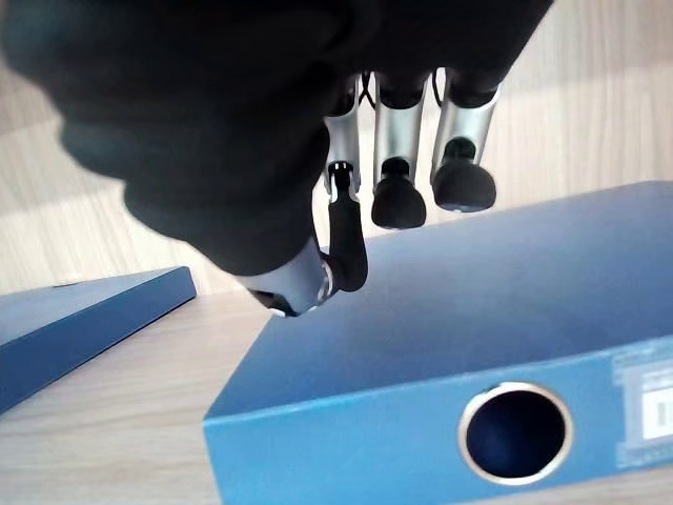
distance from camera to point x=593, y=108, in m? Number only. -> 0.288
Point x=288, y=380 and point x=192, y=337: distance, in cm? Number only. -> 17.6
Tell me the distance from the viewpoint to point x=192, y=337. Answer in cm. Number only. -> 26.3
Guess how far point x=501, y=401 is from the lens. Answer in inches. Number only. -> 3.7
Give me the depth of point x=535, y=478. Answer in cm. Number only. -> 9.8
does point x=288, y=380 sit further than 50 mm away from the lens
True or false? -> True.
